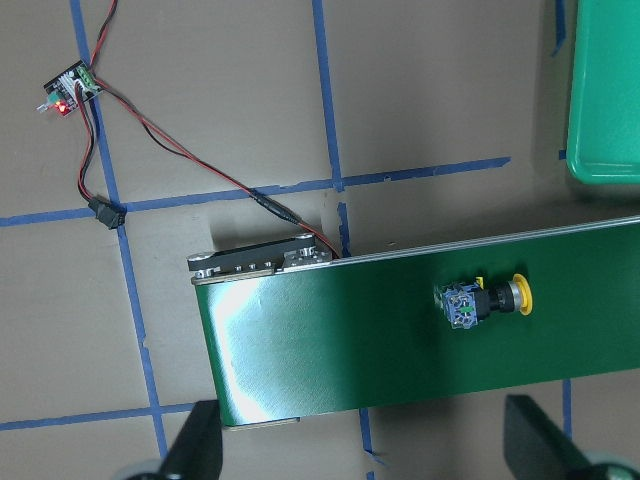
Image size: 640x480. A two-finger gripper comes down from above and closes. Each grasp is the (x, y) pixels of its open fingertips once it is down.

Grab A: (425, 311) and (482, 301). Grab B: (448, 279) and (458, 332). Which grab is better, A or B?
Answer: B

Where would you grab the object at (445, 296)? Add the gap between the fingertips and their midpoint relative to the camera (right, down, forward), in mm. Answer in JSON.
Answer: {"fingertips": [[481, 271], [487, 325]], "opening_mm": 54, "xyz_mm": [153, 53, 437]}

